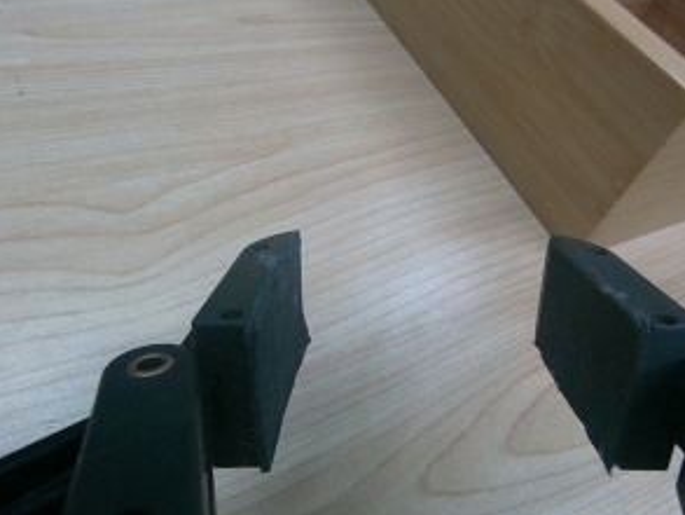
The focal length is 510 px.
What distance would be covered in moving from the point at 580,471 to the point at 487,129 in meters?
0.136

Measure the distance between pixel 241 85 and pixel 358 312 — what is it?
0.119 metres

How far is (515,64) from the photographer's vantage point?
0.188 meters

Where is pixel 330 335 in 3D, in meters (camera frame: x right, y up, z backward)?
(-0.003, -0.024, -0.157)

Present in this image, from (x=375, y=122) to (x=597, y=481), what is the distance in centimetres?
15.7

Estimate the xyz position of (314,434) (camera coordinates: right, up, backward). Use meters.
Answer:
(-0.007, -0.048, -0.139)

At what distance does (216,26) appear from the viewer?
0.245 m

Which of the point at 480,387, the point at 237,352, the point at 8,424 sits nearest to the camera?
the point at 237,352

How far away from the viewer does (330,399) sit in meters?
0.145

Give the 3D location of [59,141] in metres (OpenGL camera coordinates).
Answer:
(-0.102, 0.042, -0.189)

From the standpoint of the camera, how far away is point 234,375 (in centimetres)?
7.6

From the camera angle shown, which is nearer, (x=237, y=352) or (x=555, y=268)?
(x=237, y=352)

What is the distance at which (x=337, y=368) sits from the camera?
0.495 ft

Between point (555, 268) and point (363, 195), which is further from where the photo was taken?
point (363, 195)

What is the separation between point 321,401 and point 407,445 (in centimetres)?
2.7

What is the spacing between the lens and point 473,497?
0.134 meters

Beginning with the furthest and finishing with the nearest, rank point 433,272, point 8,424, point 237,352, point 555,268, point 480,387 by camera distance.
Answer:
1. point 433,272
2. point 480,387
3. point 8,424
4. point 555,268
5. point 237,352

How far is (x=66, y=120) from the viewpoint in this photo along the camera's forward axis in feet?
0.643

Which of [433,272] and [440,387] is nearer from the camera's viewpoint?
[440,387]

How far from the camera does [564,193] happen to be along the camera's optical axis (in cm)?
18.1

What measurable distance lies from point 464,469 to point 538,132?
0.122 metres

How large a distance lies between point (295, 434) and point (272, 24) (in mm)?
200

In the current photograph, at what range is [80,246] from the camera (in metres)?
0.165
